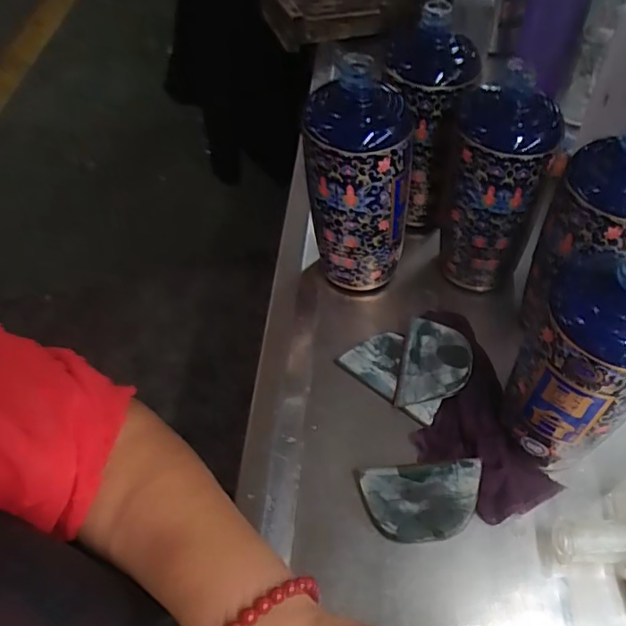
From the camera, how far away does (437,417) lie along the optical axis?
40.4cm

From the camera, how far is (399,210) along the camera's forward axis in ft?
1.421

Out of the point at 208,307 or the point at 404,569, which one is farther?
the point at 208,307

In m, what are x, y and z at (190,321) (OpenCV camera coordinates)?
(-0.276, 0.032, 1.329)

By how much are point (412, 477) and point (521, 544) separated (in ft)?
0.306

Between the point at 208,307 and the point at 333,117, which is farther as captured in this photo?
the point at 208,307

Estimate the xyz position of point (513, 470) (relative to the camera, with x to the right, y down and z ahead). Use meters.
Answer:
(0.148, 0.116, 0.355)

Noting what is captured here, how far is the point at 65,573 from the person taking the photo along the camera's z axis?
257 millimetres

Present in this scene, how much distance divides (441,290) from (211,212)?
4.652 feet

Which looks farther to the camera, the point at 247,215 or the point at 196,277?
the point at 247,215

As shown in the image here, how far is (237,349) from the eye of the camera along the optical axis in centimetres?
123.3

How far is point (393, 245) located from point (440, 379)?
0.125m

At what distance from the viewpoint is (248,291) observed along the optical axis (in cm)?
135.0

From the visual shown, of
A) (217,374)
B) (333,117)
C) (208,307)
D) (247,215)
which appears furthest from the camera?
(247,215)

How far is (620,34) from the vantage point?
0.464m

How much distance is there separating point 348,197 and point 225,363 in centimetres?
85.9

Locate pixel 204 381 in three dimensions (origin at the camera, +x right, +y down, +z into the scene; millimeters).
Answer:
(-230, 162, 1216)

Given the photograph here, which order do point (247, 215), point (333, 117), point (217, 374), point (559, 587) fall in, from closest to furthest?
1. point (559, 587)
2. point (333, 117)
3. point (217, 374)
4. point (247, 215)

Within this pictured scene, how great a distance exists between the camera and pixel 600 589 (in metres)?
0.314

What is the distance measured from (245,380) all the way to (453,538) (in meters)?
0.861

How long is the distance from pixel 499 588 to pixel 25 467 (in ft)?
0.949

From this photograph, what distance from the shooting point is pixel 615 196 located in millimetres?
333

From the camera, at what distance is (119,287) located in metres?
1.439
